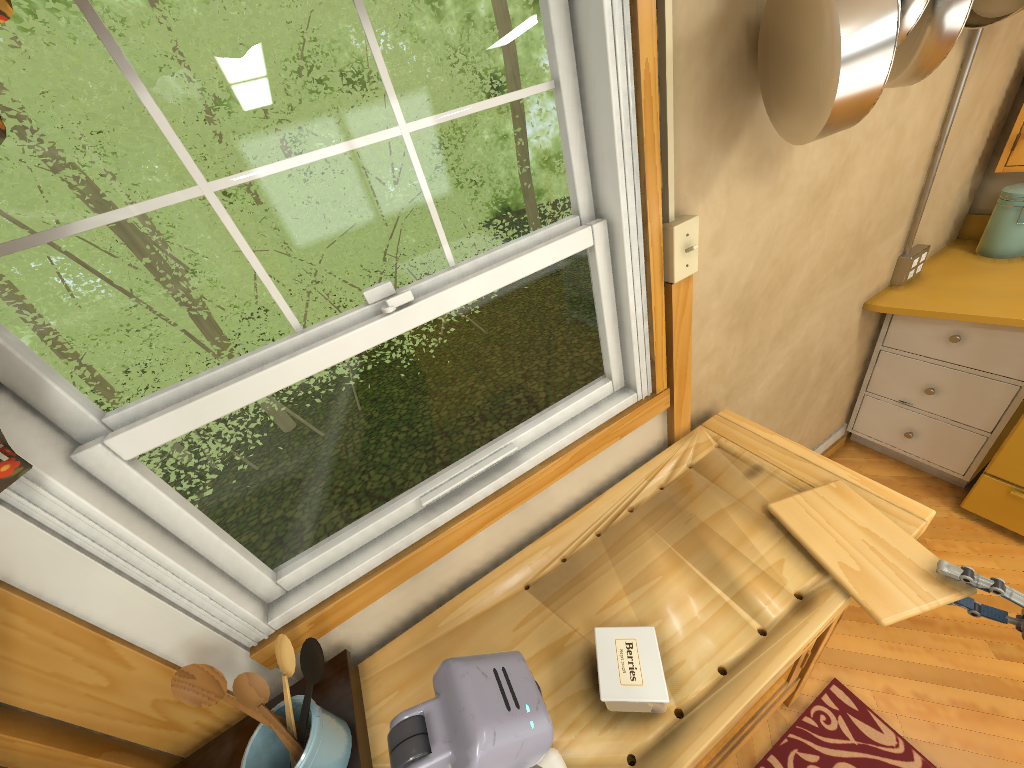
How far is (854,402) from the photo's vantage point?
1.778m

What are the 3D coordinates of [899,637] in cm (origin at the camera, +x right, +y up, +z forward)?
(132.7, -86.8, 126.4)

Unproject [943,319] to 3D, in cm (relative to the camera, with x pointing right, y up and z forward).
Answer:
(156.6, 23.4, 133.9)

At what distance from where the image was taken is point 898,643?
1.253 metres

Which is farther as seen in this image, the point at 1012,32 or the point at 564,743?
the point at 1012,32

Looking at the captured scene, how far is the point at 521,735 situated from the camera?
0.773ft

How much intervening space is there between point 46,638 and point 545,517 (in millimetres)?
862

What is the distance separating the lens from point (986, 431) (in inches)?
54.46

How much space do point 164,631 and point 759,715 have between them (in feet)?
4.520

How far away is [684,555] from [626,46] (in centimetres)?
95.1

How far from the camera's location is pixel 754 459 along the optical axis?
953 millimetres

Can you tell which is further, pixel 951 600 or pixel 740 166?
pixel 740 166

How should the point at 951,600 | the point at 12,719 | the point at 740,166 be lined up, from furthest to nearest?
1. the point at 740,166
2. the point at 951,600
3. the point at 12,719

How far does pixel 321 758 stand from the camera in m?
0.570

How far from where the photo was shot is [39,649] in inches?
20.09

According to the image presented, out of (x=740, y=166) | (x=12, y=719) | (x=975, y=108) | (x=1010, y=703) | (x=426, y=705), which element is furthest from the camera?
(x=975, y=108)

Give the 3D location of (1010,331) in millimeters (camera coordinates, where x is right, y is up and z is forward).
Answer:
(1640, 173, 1214)

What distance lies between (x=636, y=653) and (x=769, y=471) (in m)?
0.569

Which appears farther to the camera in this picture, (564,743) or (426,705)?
(564,743)

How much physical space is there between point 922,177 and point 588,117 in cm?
133.6

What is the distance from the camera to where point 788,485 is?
87.5 cm

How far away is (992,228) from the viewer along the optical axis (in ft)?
4.442

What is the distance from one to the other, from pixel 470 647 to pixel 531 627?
13.5 centimetres
